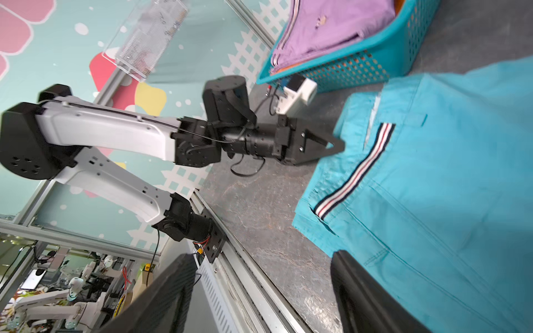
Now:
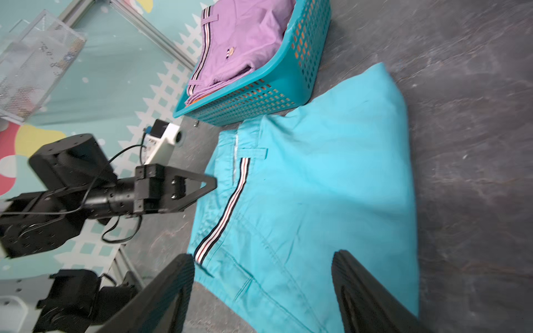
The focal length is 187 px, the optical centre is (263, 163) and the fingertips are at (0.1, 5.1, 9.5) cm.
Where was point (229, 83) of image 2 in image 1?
[328, 52]
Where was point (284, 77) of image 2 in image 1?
[390, 48]
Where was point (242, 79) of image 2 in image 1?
[348, 48]
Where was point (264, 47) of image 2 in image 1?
[372, 15]
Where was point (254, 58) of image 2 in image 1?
[364, 27]
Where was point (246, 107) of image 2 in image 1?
[334, 77]
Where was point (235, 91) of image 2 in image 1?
[333, 61]
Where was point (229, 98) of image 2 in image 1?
[321, 67]
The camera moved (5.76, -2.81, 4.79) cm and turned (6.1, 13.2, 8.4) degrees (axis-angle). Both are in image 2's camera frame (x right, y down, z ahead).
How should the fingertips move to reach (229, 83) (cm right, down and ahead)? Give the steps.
In image 1: (328, 52)
Lens distortion: small
Without the rotation = (328, 52) rotated by (-6.1, -13.2, -8.4) degrees = (267, 77)
Parallax in x = 267 - 229 = 38 px
Pixels from centre = 267 - 263 = 4 px
Depth = (focal length * move right - pixels from centre * move ahead) / parallax = (187 * 5.76 - 4 * 4.79) / 38 = (1077.12 - 19.16) / 38 = 1057.96 / 38 = 27.8 cm
Right of the camera ≈ -5.1 cm
Down from the camera ≈ -11.2 cm
From the fingertips = (right, down, depth) - fingertips = (-5.1, -11.2, 27.8) - (0.1, 5.1, 9.5) = (-5.2, -16.3, 18.3) cm
Between the fingers? no
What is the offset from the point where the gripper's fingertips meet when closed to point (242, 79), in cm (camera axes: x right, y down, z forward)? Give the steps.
In image 1: (348, 48)
Lens distortion: small
Without the rotation = (348, 48) rotated by (-6.1, -13.2, -8.4) degrees = (283, 73)
Parallax in x = 283 - 242 = 41 px
Pixels from centre = 283 - 263 = 20 px
Depth = (focal length * move right - pixels from centre * move ahead) / parallax = (187 * 5.76 - 20 * 4.79) / 41 = (1077.12 - 95.8) / 41 = 981.32 / 41 = 23.9 cm
Right of the camera ≈ -2.6 cm
Down from the camera ≈ -10.1 cm
From the fingertips = (right, down, depth) - fingertips = (-2.6, -10.1, 23.9) - (0.1, 5.1, 9.5) = (-2.7, -15.2, 14.4) cm
Between the fingers? no
